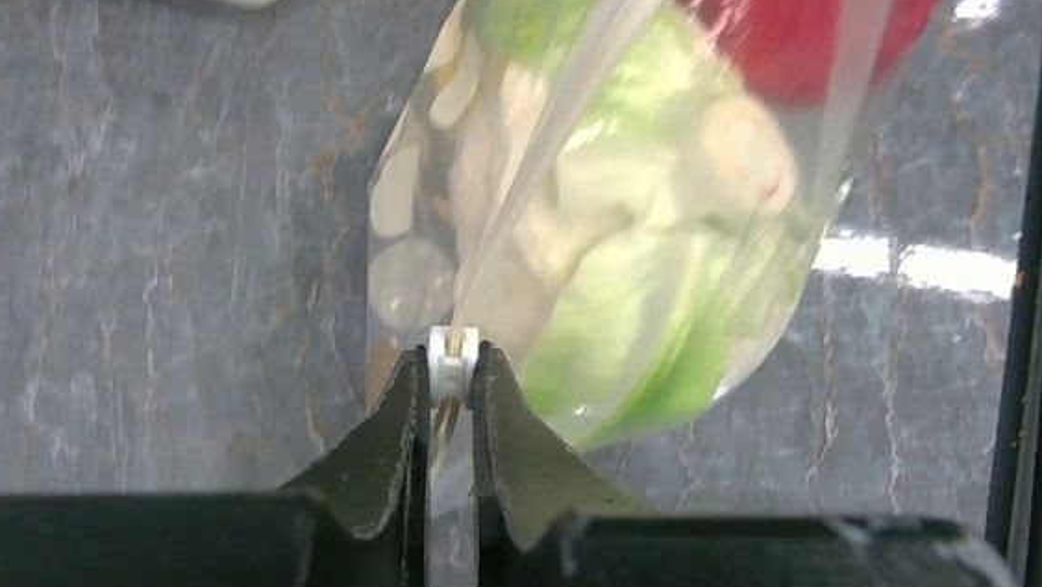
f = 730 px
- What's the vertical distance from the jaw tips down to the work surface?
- 6.9 inches
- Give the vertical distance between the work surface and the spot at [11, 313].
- 0.0 inches
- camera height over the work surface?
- 12.7 inches
